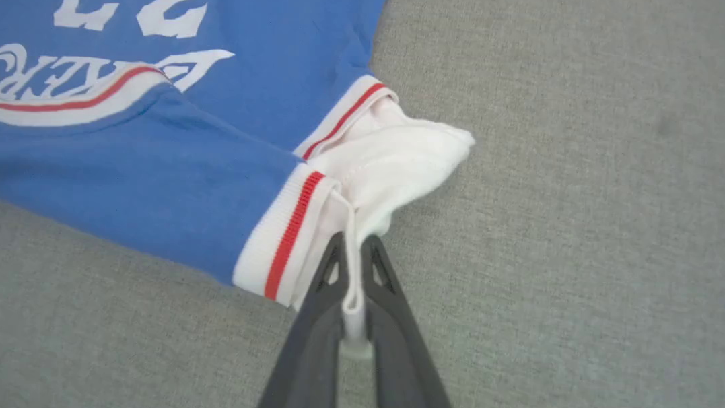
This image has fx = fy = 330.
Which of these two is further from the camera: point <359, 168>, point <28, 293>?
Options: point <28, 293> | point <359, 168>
point <28, 293>
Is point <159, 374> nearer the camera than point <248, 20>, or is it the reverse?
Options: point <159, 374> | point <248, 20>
point <159, 374>
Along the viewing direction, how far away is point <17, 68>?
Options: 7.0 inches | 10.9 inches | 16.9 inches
7.0 inches
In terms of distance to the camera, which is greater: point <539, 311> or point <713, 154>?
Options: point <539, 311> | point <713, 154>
point <713, 154>
